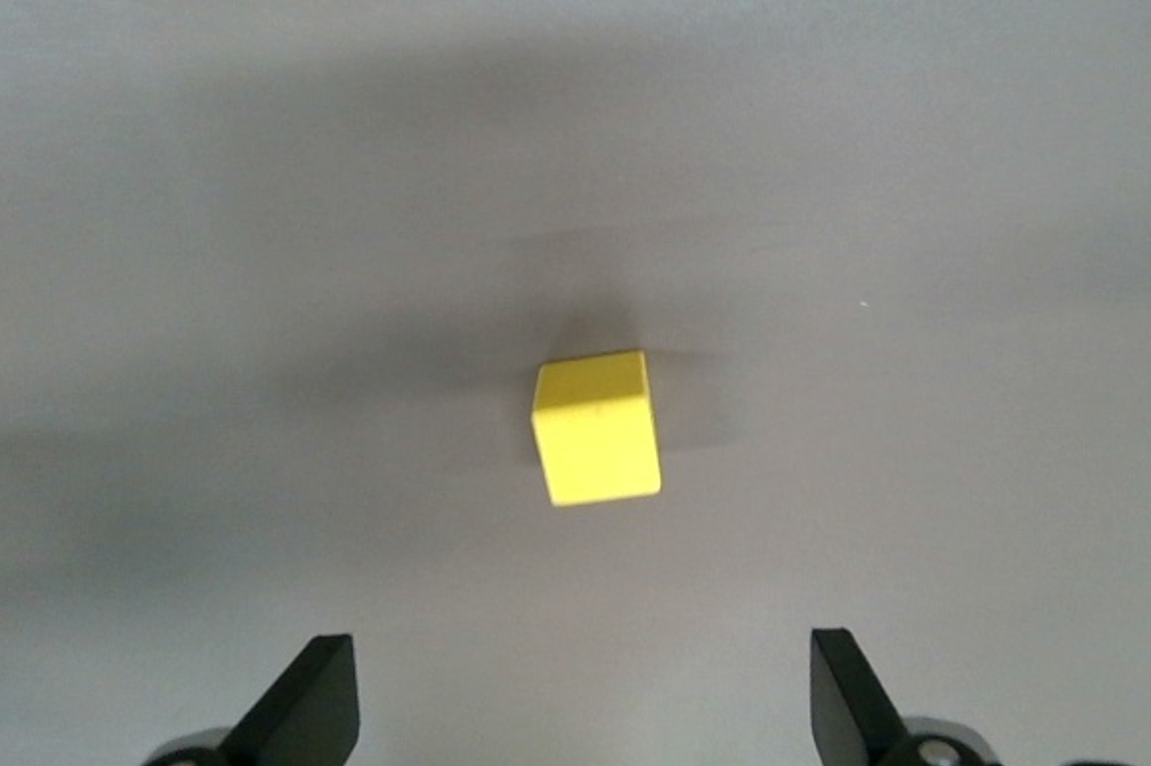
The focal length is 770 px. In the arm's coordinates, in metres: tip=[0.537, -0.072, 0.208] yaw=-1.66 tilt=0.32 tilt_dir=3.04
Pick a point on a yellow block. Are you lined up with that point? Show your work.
Yellow block: pixel (593, 405)
Where the gripper would land: (607, 303)
Error right in the picture ≈ -0.006 m
Error up in the picture ≈ -0.028 m
Picture right, in the arm's axes = (cos(yaw), sin(yaw)) = (cos(-1.66), sin(-1.66)) = (-0.089, -0.996)
Picture up, in the arm's axes = (-sin(yaw), cos(yaw)) = (0.996, -0.089)
Move = error right × picture right + error up × picture up = -0.006 × (-0.089, -0.996) + (-0.028) × (0.996, -0.089) = (-0.027, 0.008) m
Target = tip + move = (0.537, -0.072) + (-0.027, 0.008) = (0.510, -0.064) m
Distance to move = √((-0.027)² + 0.008²) = 0.028 m
Lined up (within 0.02 m)? 0.028 ≥ 0.02, so no
